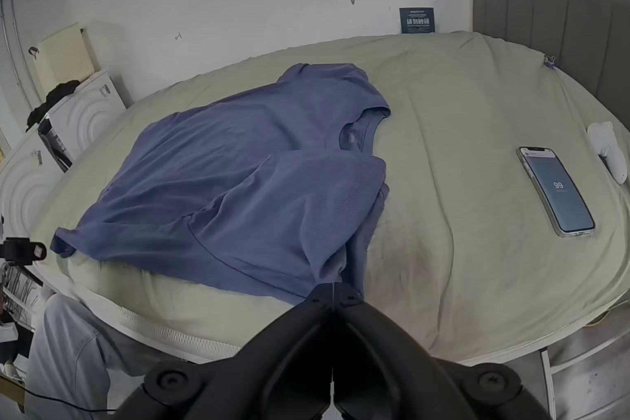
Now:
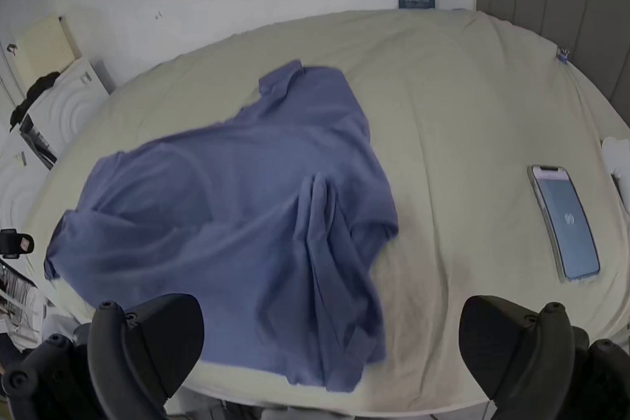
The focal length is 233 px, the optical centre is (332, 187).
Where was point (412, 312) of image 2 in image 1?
[422, 254]
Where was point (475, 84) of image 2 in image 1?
[468, 89]
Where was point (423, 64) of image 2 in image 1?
[423, 76]
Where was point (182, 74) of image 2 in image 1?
[204, 89]
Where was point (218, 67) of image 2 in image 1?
[239, 83]
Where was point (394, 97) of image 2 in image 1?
[397, 100]
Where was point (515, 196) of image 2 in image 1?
[505, 168]
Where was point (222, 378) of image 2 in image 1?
[241, 330]
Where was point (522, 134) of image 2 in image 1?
[509, 124]
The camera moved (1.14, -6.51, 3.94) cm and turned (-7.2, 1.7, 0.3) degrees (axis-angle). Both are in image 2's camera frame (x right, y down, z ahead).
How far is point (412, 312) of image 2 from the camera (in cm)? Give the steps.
Match in image 1: (422, 254)
Lens distortion: too large to triangulate
Depth by eye ~ 16.4 cm
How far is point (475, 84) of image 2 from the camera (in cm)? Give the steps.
Match in image 1: (468, 89)
Lens distortion: too large to triangulate
Depth by eye ~ 32.4 cm
